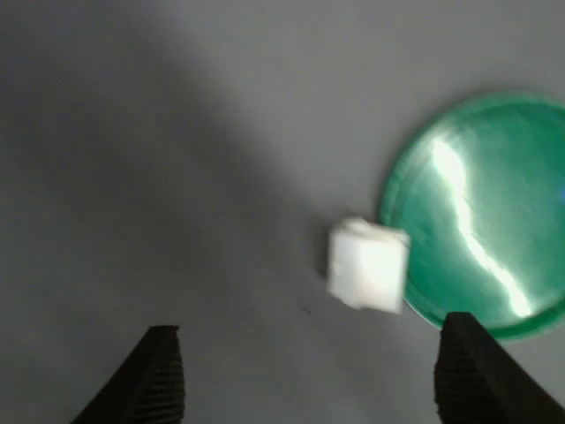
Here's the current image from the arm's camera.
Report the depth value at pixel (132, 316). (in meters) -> Looks like 0.196 m.
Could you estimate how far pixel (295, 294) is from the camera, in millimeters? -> It's about 199 mm away.
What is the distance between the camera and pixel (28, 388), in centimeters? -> About 20.1 cm.
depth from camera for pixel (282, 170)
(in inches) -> Depth: 7.3 in.
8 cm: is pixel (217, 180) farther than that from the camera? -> Yes.
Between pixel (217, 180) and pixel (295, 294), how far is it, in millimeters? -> About 52 mm apart.
